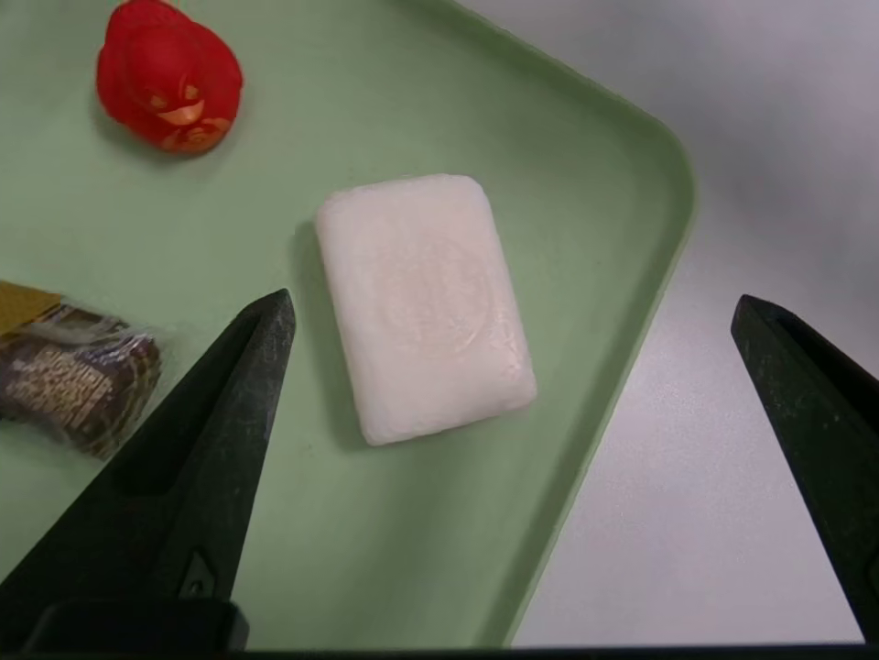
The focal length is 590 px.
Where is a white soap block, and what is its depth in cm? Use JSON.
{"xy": [426, 308], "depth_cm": 18.9}
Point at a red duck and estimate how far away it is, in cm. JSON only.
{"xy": [168, 79], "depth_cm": 17.7}
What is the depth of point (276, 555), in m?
0.195
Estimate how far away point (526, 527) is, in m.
0.209
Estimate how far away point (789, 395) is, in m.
0.101
